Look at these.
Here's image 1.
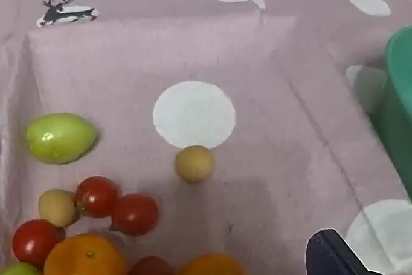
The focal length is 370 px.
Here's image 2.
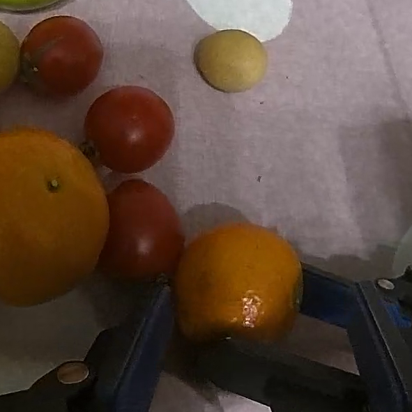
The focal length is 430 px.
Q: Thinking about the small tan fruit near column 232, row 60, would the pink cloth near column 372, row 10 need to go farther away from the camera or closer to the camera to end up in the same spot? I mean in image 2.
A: Closer.
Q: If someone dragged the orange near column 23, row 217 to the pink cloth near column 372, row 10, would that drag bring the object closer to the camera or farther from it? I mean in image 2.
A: Farther.
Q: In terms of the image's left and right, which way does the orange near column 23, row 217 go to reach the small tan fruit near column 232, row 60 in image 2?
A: Right.
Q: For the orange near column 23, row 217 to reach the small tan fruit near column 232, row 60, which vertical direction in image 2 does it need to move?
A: Up.
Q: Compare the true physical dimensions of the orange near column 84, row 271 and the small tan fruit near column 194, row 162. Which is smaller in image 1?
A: The small tan fruit.
